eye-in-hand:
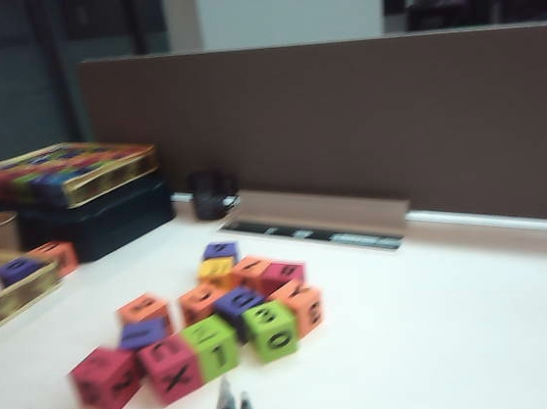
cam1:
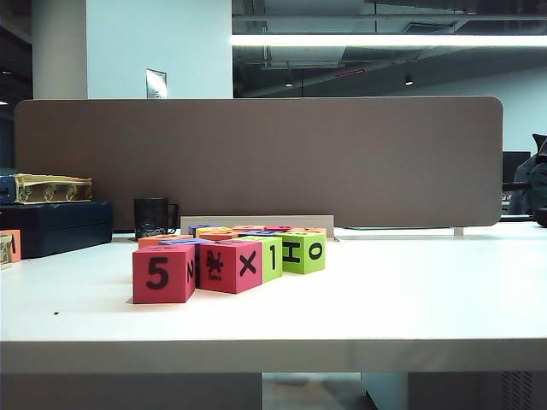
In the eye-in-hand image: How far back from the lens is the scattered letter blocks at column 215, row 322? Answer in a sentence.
I'd estimate 55.5cm.
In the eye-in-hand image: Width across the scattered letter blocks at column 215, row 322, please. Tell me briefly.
Roughly 5.1cm.
